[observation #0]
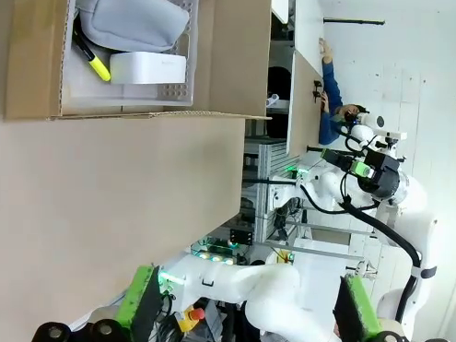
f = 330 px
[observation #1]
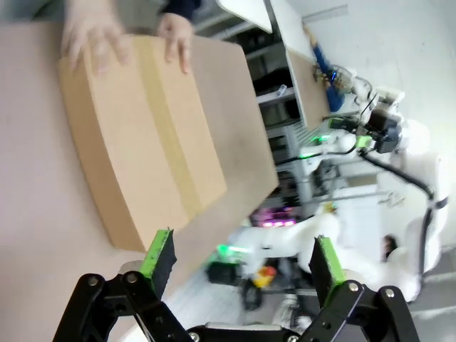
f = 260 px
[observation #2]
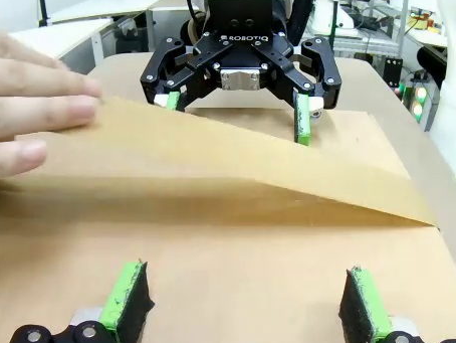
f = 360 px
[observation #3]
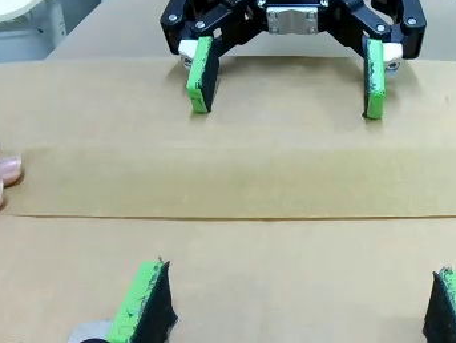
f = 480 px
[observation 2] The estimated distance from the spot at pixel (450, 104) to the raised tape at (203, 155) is 0.56m.
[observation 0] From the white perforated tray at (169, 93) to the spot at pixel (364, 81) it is 2.76m.
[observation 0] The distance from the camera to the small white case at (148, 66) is 0.47m.
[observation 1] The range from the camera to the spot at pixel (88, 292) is 0.09m.
